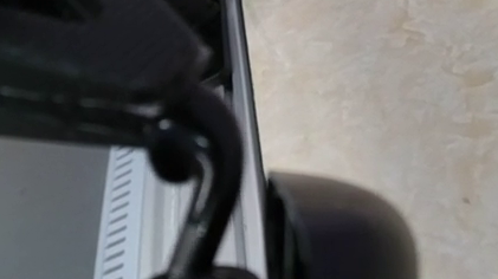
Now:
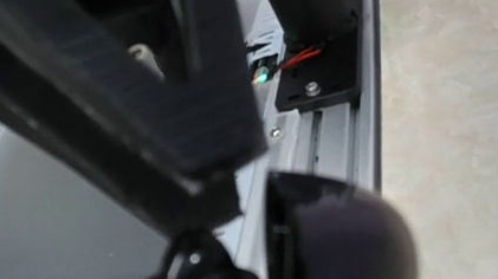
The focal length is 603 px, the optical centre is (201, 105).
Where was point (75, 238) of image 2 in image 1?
out of view
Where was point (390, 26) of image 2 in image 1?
[252, 2]
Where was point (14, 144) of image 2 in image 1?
out of view
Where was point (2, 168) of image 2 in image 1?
out of view
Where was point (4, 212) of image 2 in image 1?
out of view
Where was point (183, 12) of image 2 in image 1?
moved
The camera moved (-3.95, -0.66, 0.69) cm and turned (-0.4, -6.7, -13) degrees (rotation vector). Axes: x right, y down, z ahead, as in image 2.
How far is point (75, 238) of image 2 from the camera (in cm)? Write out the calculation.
Match in image 1: out of view, so can't triangulate
Depth by eye ≈ 48.4 cm
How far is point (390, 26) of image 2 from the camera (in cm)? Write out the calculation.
Match in image 1: (252, 2)
Lens distortion: too large to triangulate
Depth by eye ≈ 50.6 cm
